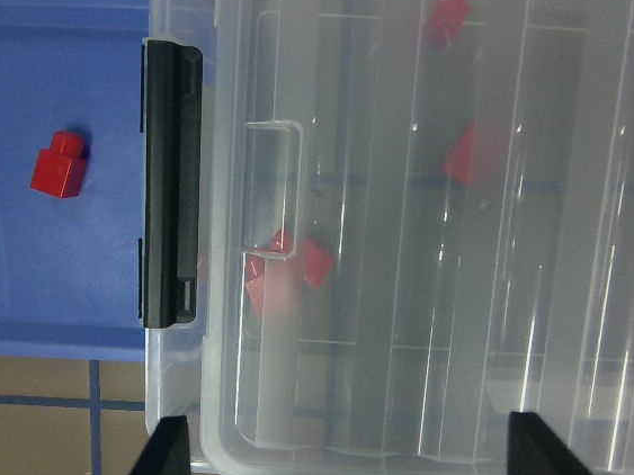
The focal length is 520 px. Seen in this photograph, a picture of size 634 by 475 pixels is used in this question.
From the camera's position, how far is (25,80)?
1.547 feet

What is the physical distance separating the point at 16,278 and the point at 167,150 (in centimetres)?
30.1

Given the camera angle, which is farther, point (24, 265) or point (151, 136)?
point (24, 265)

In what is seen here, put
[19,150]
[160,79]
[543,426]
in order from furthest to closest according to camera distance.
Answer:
[19,150] → [160,79] → [543,426]

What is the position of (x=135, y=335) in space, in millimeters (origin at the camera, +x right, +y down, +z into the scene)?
(-178, 97, 509)

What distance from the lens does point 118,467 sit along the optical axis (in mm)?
538

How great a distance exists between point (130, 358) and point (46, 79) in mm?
272

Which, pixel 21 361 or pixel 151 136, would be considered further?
pixel 21 361

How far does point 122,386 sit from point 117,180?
0.21 metres

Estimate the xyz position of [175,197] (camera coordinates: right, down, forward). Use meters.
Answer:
(-0.085, -0.024, 0.312)

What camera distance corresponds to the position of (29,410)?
0.53 m

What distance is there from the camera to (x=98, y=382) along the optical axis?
20.53 inches

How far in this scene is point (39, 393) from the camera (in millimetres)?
524

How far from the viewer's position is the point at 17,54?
46.7 centimetres

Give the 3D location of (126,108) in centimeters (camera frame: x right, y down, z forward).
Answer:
(-17.5, -11.9, 47.6)

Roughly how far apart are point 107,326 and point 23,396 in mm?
120

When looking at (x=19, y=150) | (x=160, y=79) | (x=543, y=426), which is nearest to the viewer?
(x=543, y=426)

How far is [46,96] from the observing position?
0.47 m

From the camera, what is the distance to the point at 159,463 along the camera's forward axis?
12.0 centimetres

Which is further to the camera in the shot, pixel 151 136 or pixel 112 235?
pixel 112 235

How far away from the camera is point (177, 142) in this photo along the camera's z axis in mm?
308

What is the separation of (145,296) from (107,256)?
0.21 meters

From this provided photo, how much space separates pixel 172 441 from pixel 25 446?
0.51 meters
